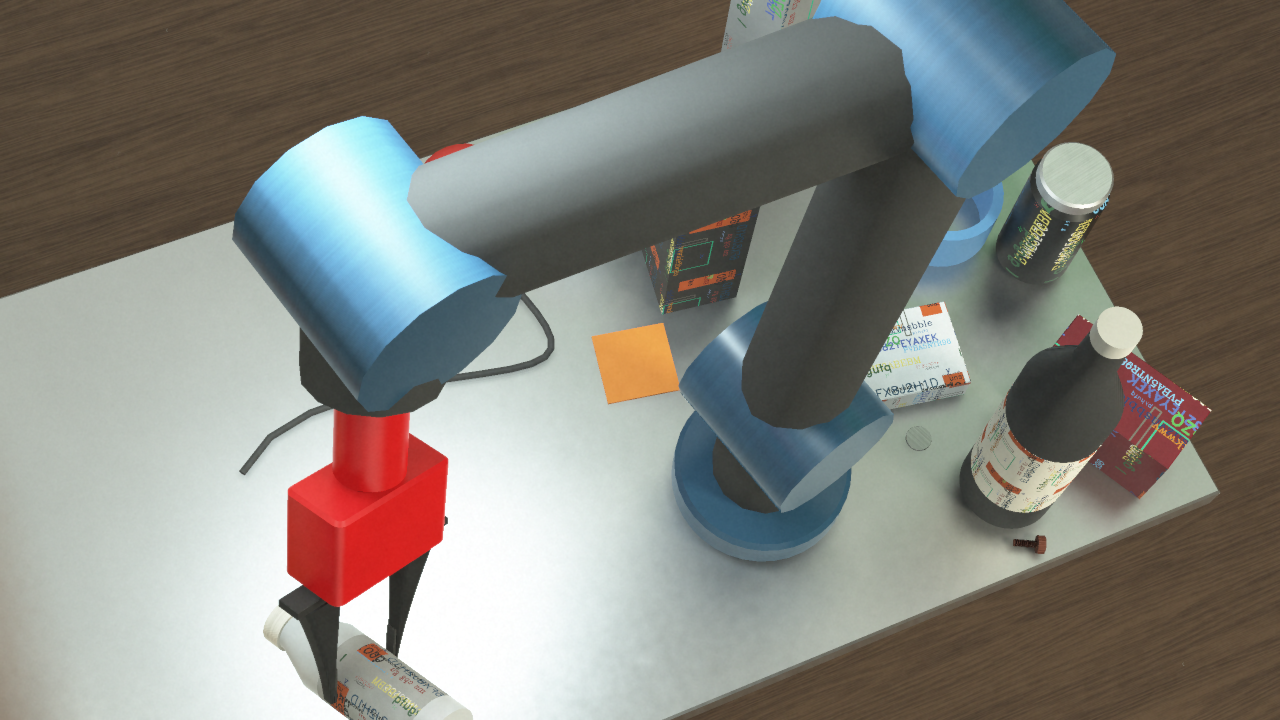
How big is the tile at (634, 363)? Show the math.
Actual size ≈ 5.8 cm
Edge pixels: (600, 370), (671, 356)
Apparent size = sqrt((671 - 600)^2 + (370 - 356)^2) = 72 px
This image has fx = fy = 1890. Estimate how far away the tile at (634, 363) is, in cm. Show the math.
Depth = focal length * actual size / apparent size = 1890 * 5.8 / 72 = 152.2 cm
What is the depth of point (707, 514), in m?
1.437
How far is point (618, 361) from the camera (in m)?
1.518
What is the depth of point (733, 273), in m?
1.503
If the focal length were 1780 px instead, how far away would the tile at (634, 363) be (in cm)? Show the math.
Depth = focal length * actual size / apparent size = 1780 * 5.8 / 72 = 143.4 cm
